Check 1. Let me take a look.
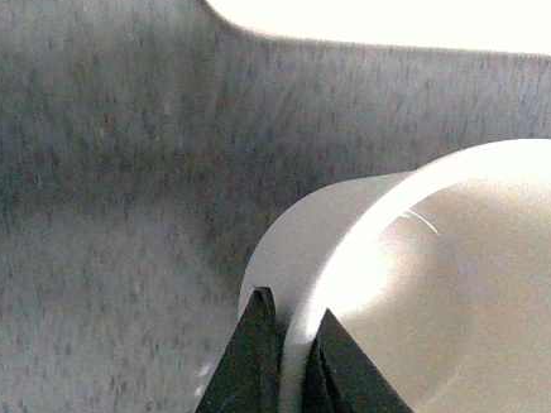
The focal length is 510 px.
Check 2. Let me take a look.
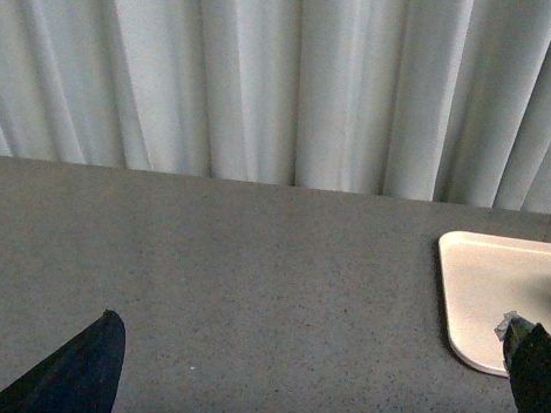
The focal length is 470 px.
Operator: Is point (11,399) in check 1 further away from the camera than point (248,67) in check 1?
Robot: no
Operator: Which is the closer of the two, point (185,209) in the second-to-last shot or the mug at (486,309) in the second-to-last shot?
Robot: the mug at (486,309) in the second-to-last shot
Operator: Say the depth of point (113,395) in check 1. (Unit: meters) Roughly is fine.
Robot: ~0.19 meters
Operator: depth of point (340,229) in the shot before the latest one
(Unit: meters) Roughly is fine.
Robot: ~0.08 meters
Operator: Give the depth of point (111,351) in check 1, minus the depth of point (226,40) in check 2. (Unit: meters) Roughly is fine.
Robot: -0.42 meters
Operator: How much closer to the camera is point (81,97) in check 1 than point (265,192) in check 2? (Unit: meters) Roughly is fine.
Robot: 0.51 meters
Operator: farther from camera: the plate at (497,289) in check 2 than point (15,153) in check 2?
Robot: no
